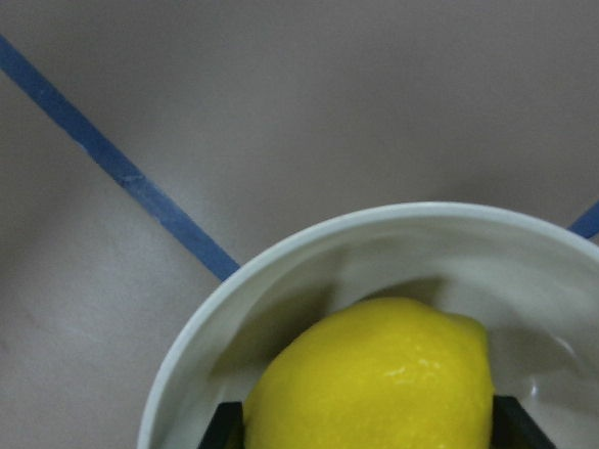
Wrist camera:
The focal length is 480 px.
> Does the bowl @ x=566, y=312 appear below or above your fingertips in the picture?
Above.
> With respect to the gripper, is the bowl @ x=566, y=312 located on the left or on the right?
Right.
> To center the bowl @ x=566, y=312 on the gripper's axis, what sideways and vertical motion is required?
7.9 centimetres to the right, 3.0 centimetres up.
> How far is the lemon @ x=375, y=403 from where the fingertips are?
Approx. 3.1 centimetres.
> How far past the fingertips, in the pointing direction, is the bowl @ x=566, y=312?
Approx. 2.5 centimetres.
